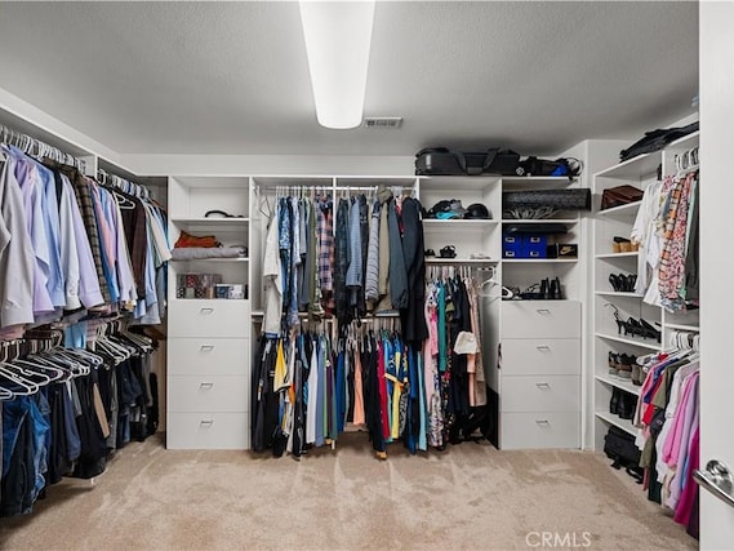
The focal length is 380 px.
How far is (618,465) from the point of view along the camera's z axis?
99.2 inches

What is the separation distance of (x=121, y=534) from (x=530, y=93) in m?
3.05

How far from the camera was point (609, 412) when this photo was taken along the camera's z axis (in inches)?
108

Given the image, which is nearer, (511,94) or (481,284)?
(511,94)

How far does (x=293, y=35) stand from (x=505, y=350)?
92.2 inches

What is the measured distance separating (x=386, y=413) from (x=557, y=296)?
1571mm

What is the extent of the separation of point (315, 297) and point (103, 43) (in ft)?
5.51

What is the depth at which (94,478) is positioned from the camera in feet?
7.10

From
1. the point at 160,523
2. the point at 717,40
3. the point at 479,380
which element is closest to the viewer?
the point at 717,40

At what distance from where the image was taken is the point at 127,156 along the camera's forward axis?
290 cm

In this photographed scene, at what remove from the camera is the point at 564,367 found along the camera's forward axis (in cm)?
278

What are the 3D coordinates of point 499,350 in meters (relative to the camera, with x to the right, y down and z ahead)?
(0.95, 0.54, 2.75)

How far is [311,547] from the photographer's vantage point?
1.71 m

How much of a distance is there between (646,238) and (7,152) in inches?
120

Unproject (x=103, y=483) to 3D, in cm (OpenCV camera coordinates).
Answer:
(-155, 122, 213)

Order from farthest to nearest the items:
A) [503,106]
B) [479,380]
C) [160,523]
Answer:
[479,380] > [503,106] > [160,523]

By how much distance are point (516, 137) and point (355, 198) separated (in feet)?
4.01

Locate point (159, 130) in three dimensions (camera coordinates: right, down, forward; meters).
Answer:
(-1.41, -0.98, 2.47)

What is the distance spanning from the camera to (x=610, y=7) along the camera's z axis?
4.72 ft

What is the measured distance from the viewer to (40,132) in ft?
5.69

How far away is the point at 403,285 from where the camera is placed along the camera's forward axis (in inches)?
96.6

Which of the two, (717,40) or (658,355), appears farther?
(658,355)

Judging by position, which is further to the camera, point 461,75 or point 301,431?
point 301,431
